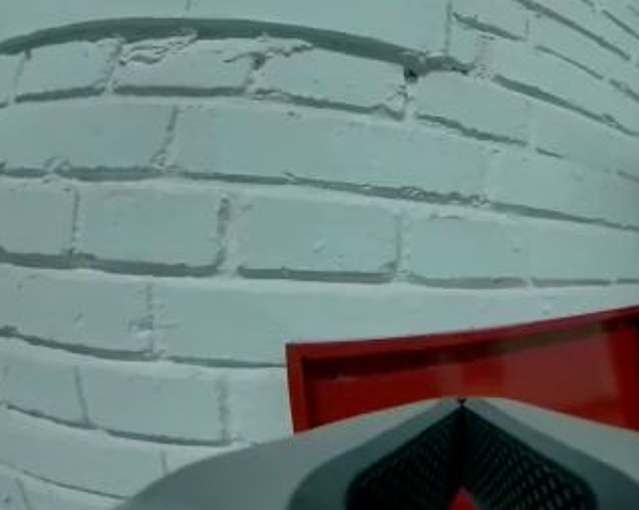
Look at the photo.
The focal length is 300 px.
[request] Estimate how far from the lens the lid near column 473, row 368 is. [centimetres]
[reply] Roughly 21.0 cm.
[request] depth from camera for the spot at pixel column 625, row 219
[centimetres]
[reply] Roughly 20.9 cm.
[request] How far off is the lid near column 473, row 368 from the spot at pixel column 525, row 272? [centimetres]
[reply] Roughly 9.4 cm.
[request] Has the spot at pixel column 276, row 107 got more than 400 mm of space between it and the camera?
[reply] No.
